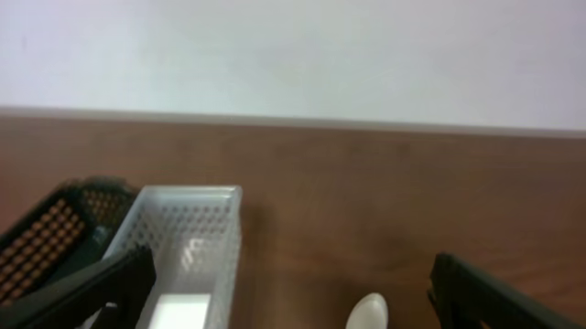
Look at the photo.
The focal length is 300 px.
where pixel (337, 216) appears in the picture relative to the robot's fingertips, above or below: Above
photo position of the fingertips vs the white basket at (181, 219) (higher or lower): Lower
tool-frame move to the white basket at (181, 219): Left by 0.14 metres; down by 0.16 metres; forward by 0.25 metres
